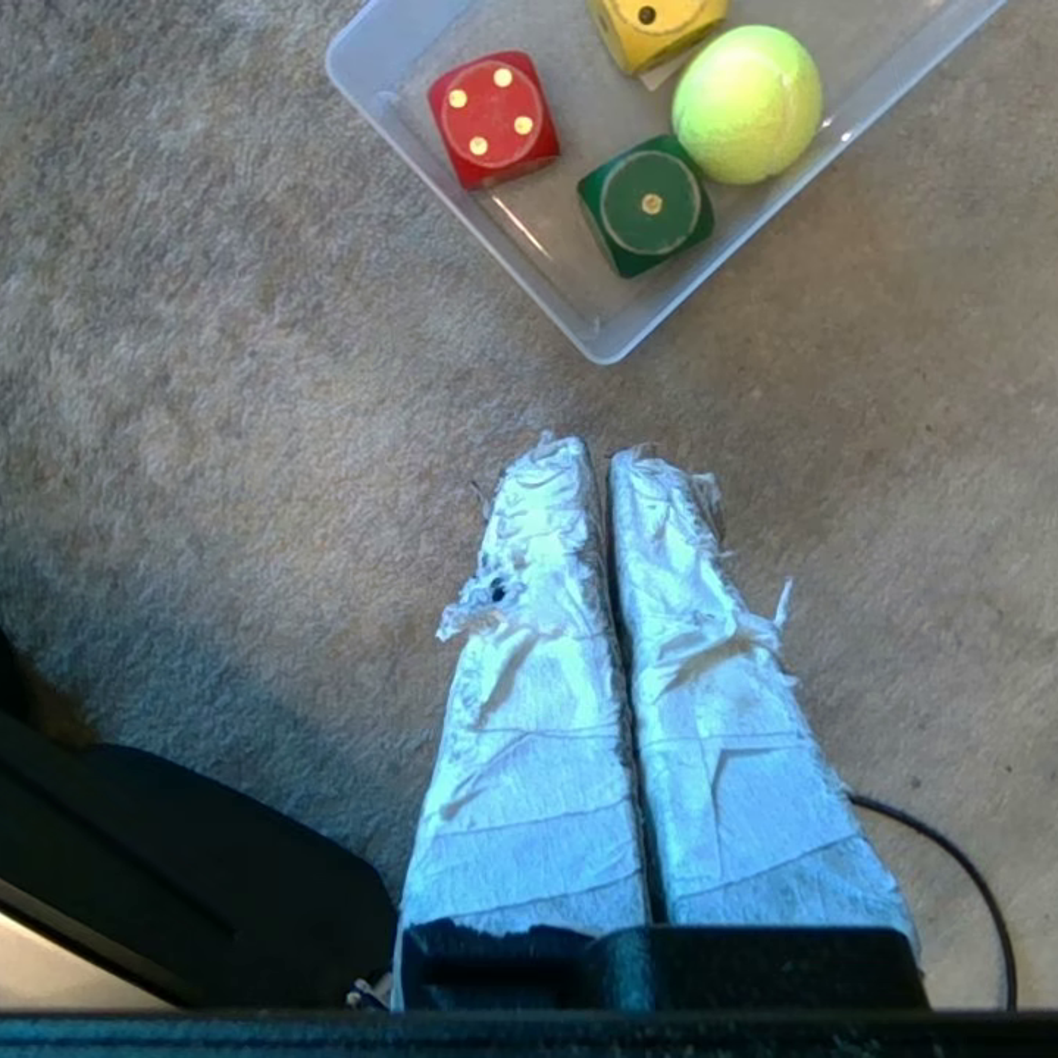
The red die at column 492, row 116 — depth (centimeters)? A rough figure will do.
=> 42
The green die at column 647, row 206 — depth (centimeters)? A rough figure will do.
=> 42
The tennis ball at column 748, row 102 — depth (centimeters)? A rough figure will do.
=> 40
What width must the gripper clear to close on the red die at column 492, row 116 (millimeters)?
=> 49
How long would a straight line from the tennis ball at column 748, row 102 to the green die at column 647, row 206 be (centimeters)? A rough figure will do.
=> 6
